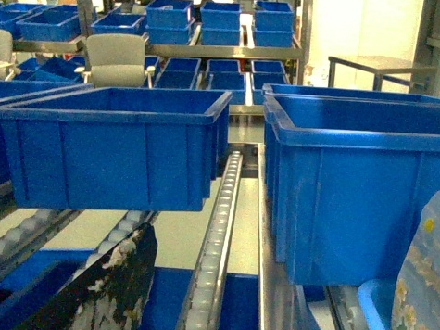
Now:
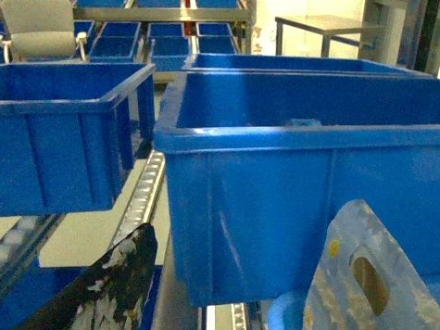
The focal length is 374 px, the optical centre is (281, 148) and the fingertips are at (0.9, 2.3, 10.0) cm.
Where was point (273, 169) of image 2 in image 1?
[372, 166]
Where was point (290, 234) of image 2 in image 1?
[379, 225]
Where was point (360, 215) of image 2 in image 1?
out of view
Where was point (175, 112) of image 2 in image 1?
[287, 118]
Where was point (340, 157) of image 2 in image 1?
[427, 160]
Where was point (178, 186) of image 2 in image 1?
[293, 175]
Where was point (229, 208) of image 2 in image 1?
[333, 196]
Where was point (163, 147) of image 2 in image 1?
[286, 141]
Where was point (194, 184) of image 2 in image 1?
[307, 174]
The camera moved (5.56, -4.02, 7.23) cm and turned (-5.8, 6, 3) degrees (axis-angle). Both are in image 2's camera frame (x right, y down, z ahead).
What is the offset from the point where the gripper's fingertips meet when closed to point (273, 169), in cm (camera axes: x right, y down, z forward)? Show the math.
In image 1: (372, 166)
Lens distortion: small
With the camera's turn undone = (372, 166) rotated by (5.8, -6, -3) degrees = (331, 124)
Disparity in x = 331 - 273 = 58 px
Pixels from centre = 331 - 281 = 50 px
Depth = (focal length * move right - pixels from centre * move ahead) / disparity = (374 * 5.56 - 50 * 7.23) / 58 = (2079.44 - 361.5) / 58 = 1717.94 / 58 = 29.6 cm
Right of the camera = (x - centre x) * depth / focal length = (273 - 281) * 29.6 / 374 = -0.6 cm
Down from the camera = (y - centre y) * depth / focal length = (169 - 148) * 29.6 / 374 = 1.7 cm
From the fingertips = (right, down, depth) - fingertips = (-0.6, 1.7, 29.6) - (0.9, 2.3, 10.0) = (-1.5, -0.6, 19.6) cm
Would closing now pinch that exact spot? no
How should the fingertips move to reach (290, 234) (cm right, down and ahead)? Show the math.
In image 1: (379, 225)
Lens distortion: small
With the camera's turn undone = (379, 225) rotated by (5.8, -6, -3) degrees = (340, 181)
Disparity in y = 181 - 234 = -53 px
Pixels from centre = 181 - 148 = 33 px
Depth = (focal length * move down - pixels from centre * move ahead) / disparity = (374 * (-4.02) - 33 * 7.23) / (-53) = (-1503.48 - 238.59) / (-53) = -1742.07 / (-53) = 32.9 cm
Right of the camera = (x - centre x) * depth / focal length = (290 - 281) * 32.9 / 374 = 0.8 cm
Down from the camera = (y - centre y) * depth / focal length = (234 - 148) * 32.9 / 374 = 7.6 cm
From the fingertips = (right, down, depth) - fingertips = (0.8, 7.6, 32.9) - (0.9, 2.3, 10.0) = (-0.1, 5.3, 22.9) cm
Would closing now pinch that exact spot? no
